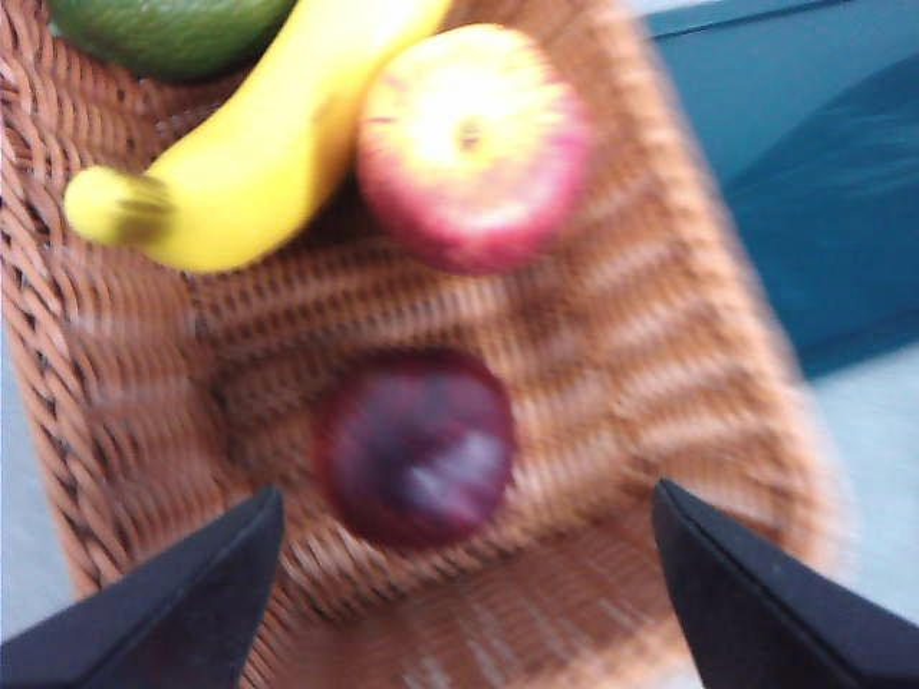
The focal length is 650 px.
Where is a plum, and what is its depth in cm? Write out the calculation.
Pixel: (418, 450)
Edges: (314, 463), (515, 439)
Size in the image = √((515 - 314)² + (463 - 439)²) = 202 px
Physical size ≈ 5.6 cm
Depth = focal length · physical size / size in the image = 650 · 5.6 / 202 = 18.0 cm
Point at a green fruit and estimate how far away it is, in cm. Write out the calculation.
Pixel: (174, 29)
Edges: (69, 40), (270, 40)
Size in the image = 270 - 69 = 201 px
Physical size ≈ 6.4 cm
Depth = focal length · physical size / size in the image = 650 · 6.4 / 201 = 20.7 cm
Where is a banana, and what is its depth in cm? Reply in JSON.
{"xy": [260, 160], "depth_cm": 18.6}
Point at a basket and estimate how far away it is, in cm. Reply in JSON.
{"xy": [646, 361], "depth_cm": 22.0}
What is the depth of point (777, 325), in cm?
25.9
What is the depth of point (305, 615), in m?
0.215
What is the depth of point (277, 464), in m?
0.220
